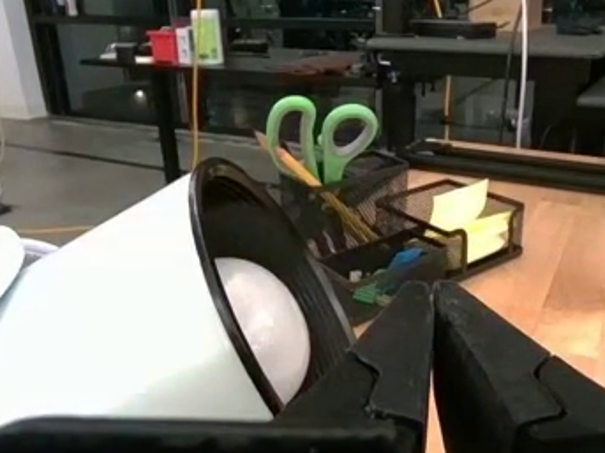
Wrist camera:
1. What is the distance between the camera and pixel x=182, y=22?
242.5 cm.
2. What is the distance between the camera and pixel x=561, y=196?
67.1 cm.
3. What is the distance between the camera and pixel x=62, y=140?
439.2 cm.
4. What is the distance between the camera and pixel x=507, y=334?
7.7 cm.
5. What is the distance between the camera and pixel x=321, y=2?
357.4 cm.
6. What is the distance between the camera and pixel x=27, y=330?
14.7 cm.
